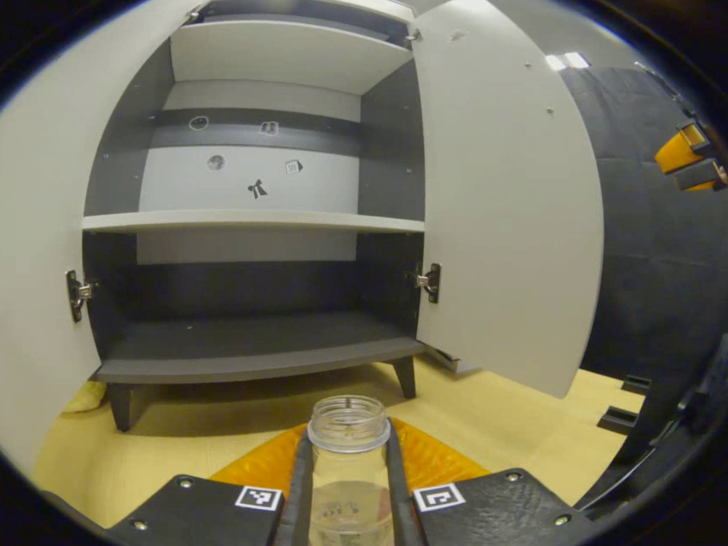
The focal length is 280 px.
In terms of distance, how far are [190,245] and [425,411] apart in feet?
1.871

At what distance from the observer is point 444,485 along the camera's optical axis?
6.5 cm

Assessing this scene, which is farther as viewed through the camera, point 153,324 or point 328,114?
point 328,114

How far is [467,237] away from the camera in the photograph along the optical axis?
348 millimetres

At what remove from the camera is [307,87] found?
0.569m

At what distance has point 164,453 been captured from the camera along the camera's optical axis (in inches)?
8.60

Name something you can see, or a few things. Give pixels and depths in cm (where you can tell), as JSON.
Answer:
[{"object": "bottle", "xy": [349, 487]}, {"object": "cabinet", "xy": [244, 177], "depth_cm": 54.1}]

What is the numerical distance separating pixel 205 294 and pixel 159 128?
0.459 meters

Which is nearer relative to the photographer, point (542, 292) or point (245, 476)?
point (245, 476)

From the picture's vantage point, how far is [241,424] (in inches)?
13.14

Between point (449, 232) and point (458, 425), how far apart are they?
34.4 cm

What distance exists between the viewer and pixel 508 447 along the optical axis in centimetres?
29.1

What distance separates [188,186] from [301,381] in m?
0.523

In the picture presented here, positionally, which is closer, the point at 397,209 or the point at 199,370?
the point at 199,370

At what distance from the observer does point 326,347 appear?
0.387 meters

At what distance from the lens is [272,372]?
0.307m

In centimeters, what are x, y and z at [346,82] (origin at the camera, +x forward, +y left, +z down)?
(56.6, 3.5, -58.1)

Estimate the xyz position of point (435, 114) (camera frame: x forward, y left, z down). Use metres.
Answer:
(0.388, -0.126, -0.310)
